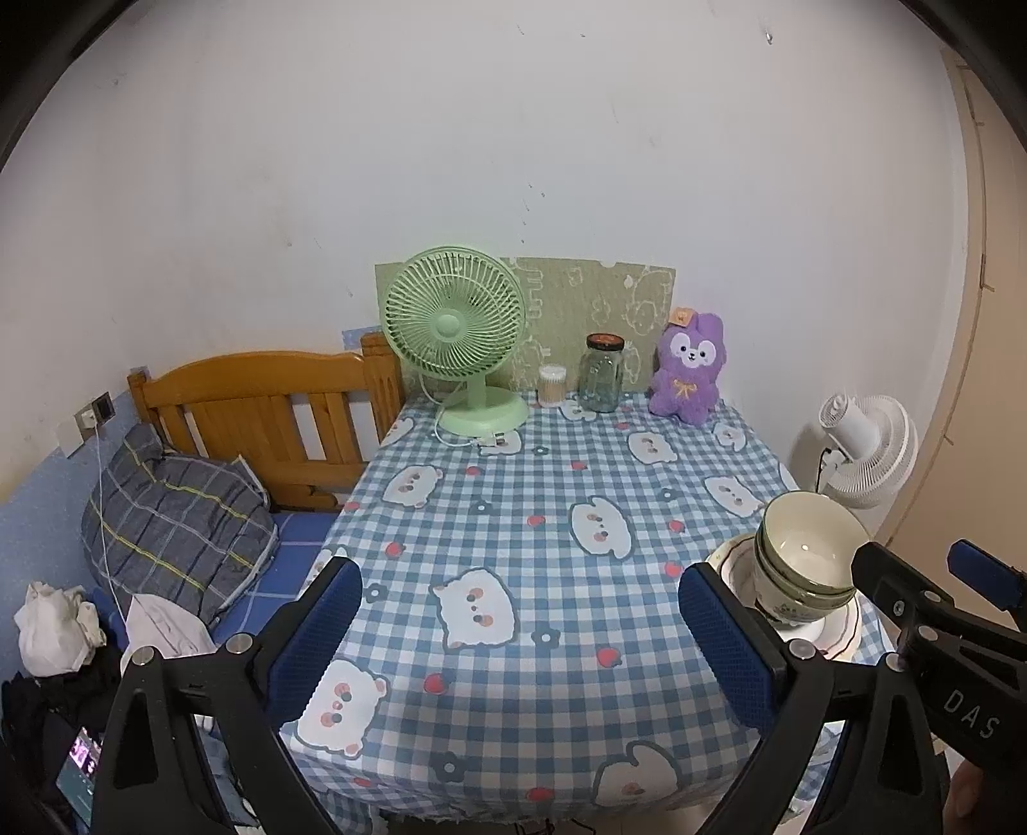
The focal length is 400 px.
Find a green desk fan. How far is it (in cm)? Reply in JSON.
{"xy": [454, 320], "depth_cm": 52.9}
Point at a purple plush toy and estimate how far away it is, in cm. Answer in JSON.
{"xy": [693, 354], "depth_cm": 68.4}
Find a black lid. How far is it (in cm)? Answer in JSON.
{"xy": [597, 340], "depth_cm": 70.0}
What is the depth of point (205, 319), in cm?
73.3
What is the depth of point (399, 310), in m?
0.535
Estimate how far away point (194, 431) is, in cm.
90.2
